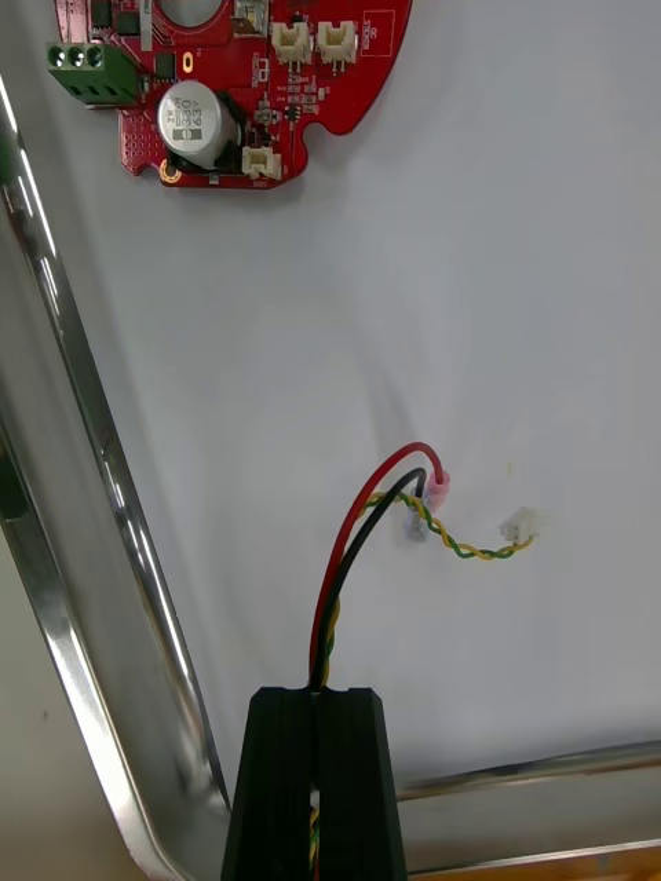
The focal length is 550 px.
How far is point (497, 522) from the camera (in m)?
0.168
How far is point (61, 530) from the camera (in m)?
0.151
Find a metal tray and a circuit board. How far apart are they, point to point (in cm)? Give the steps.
Metal tray: at (83, 592), depth ≈ 15.5 cm
Circuit board: at (295, 103), depth ≈ 13.2 cm
Offset across the image ≈ 14.1 cm
Depth offset = 15.5 - 13.2 = 2.3 cm
Distance = √(offset across the image² + depth offset²) = √(14.1² + 2.3²) = 14.3 cm
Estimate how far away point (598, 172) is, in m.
0.144
